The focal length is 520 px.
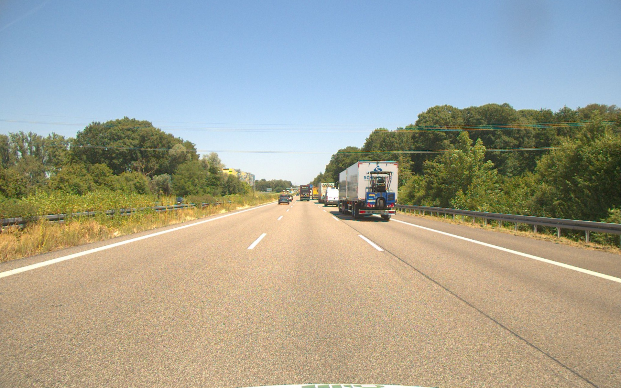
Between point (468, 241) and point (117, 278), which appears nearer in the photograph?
point (117, 278)

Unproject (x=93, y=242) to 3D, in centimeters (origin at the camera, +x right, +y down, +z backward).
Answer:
(-696, 154, -1637)

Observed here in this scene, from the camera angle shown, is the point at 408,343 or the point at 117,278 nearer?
the point at 408,343

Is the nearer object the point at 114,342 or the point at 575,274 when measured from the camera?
the point at 114,342

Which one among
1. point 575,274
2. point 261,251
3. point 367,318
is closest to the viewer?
point 367,318

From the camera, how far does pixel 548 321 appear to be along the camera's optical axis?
6418 mm

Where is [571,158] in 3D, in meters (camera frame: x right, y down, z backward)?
(11.94, -1.42, -24.40)

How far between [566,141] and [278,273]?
1954cm

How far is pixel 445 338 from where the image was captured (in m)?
5.63

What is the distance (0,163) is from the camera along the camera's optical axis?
174 feet

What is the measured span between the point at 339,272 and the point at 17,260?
7421 millimetres

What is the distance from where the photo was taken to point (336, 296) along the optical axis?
796 cm

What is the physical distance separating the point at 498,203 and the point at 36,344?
32.0 meters

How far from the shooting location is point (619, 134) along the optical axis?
21.6m

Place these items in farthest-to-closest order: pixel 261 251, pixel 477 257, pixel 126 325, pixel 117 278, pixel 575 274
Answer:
pixel 261 251 > pixel 477 257 > pixel 575 274 > pixel 117 278 > pixel 126 325

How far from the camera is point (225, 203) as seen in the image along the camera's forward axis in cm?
5146

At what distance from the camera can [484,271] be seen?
10723 millimetres

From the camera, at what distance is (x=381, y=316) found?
6607mm

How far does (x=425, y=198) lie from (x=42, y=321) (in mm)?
48604

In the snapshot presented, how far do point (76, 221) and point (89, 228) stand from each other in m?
0.48

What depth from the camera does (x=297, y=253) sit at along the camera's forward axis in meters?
13.8

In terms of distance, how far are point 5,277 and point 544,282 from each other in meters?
9.69

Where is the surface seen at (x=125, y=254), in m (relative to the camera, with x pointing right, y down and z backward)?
(-4.69, 1.50, -12.85)
